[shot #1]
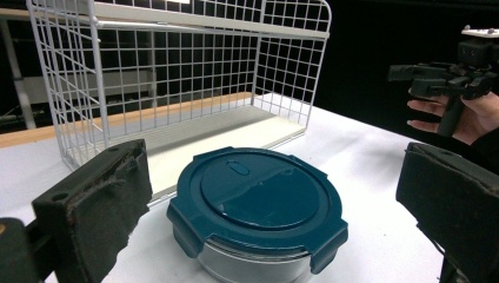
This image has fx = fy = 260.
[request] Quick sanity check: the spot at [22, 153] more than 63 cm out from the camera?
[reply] No.
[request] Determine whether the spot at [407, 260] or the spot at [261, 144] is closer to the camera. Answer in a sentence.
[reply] It looks like the spot at [407, 260] is nearer.
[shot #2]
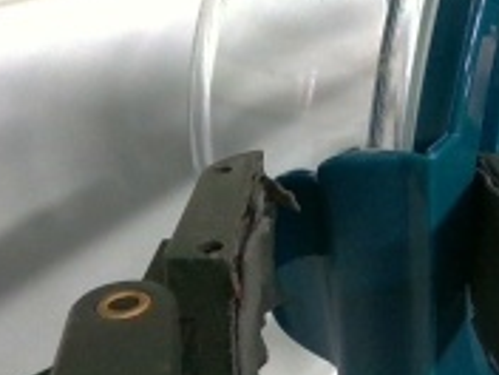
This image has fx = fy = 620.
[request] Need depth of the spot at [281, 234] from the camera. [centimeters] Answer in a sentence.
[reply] I'd estimate 10.2 cm.
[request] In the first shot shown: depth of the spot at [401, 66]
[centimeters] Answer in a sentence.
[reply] Its depth is about 43.4 cm.
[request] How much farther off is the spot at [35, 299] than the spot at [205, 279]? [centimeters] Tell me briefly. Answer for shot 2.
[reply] 12.0 cm.
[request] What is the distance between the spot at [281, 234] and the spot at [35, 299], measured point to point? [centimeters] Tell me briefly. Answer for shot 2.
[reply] 11.9 cm or so.
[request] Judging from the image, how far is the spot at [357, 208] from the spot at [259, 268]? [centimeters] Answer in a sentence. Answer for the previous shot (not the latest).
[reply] It comes to 19.8 cm.
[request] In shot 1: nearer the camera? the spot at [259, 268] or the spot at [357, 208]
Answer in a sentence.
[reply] The spot at [259, 268] is closest.
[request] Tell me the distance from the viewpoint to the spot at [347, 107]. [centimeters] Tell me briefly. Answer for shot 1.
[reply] Maybe 77.1 cm.
